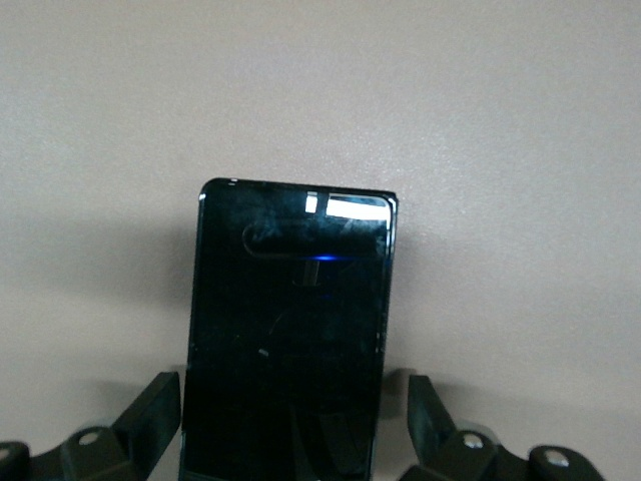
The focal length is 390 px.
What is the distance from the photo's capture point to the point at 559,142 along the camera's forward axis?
14.5 centimetres

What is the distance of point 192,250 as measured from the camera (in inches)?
5.92

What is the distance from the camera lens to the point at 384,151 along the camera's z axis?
5.79 inches

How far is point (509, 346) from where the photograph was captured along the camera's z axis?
149mm

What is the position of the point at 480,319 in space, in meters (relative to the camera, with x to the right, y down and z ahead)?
(0.061, 0.030, 0.149)

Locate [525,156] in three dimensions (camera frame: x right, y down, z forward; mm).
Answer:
(77, -32, 146)

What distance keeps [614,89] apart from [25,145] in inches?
8.93

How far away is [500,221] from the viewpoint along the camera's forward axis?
0.147m

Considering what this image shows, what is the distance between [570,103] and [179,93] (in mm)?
148

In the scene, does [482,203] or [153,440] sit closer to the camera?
[153,440]

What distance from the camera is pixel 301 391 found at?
0.426ft

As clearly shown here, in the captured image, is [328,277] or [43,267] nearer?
[328,277]

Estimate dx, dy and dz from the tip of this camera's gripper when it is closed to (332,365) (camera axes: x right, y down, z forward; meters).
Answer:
(0.014, -0.019, -0.035)

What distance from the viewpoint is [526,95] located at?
0.145m

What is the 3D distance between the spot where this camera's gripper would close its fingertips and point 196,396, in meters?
0.046

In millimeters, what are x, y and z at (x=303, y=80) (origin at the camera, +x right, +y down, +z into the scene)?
(-7, -61, 147)

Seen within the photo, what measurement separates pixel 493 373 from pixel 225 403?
101 millimetres

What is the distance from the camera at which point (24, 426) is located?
15.5 centimetres

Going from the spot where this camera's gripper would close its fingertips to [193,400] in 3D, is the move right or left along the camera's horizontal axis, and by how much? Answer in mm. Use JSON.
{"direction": "left", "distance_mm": 33}

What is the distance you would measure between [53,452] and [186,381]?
0.129 ft

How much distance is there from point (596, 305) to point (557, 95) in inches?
3.20

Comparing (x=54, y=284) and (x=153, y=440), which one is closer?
(x=153, y=440)

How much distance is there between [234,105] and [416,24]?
0.246 feet

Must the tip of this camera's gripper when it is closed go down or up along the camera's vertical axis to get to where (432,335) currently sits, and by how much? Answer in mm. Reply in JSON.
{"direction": "up", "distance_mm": 24}

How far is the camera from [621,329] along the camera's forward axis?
5.81 inches
